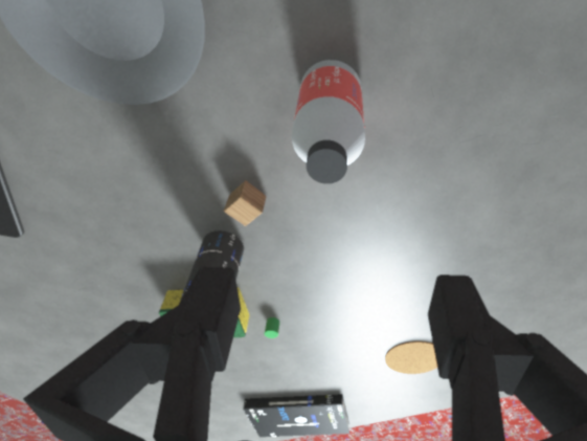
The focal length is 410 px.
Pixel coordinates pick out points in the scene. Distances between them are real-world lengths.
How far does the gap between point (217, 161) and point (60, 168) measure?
0.178 m

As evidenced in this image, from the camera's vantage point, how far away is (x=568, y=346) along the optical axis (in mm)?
635

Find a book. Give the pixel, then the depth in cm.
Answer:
[290,408], 79.9 cm

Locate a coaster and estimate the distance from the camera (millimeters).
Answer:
(411, 357), 684 millimeters

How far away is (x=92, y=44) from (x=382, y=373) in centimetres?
64.8

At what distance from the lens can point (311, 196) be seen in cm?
48.3

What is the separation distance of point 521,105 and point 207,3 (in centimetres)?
30.5

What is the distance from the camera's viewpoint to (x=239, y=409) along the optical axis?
0.863 meters

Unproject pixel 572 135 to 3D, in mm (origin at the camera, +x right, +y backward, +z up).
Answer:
(288, -397, 88)

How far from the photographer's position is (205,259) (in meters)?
0.492

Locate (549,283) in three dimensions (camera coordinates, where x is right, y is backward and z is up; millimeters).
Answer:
(359, -542, -88)

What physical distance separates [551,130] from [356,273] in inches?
11.64

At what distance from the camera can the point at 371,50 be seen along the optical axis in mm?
366

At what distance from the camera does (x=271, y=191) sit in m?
0.483

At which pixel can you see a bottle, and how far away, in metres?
(329,120), 0.303 metres

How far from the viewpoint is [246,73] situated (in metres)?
0.394

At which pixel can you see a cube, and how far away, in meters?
(245, 203), 0.459 meters

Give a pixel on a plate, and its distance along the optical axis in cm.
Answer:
(105, 26), 37.7 cm

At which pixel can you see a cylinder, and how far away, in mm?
(272, 327), 631 mm

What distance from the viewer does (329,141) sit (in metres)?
0.294
